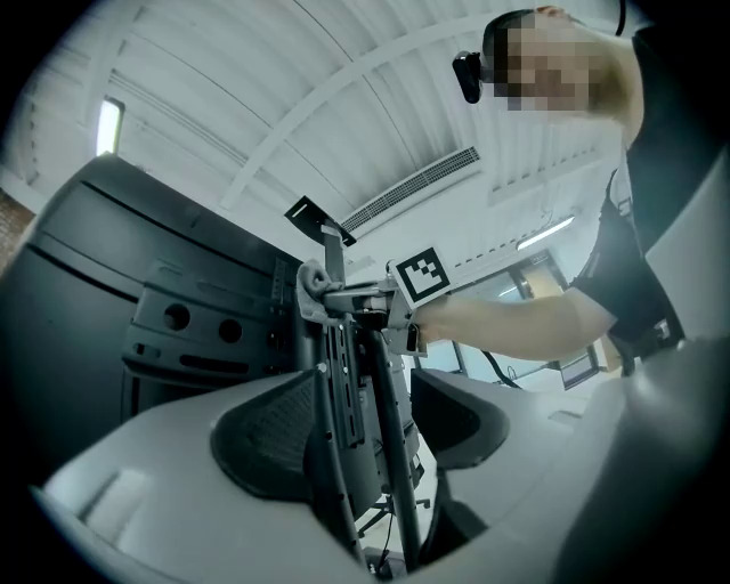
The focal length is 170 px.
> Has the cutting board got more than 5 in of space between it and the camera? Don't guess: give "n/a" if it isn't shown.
n/a
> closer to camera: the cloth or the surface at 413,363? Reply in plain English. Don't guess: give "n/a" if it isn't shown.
Of the two, the cloth and the surface at 413,363, the one nearest the camera is the cloth.
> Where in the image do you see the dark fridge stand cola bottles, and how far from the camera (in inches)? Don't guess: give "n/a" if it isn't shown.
n/a
